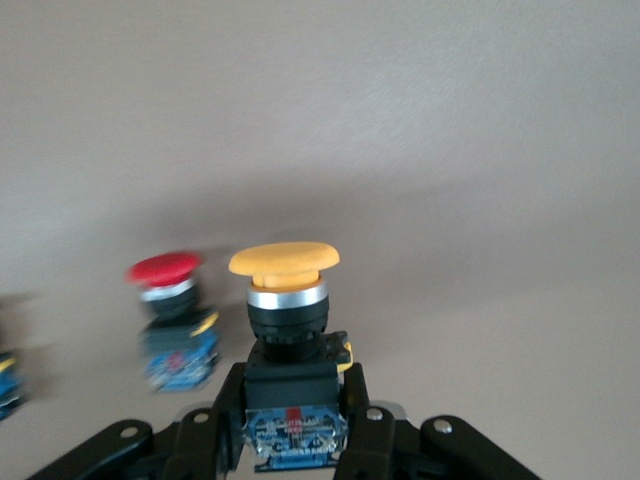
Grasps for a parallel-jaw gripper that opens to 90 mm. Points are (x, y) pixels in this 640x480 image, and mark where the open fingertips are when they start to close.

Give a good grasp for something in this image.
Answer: [[134, 323], [228, 313]]

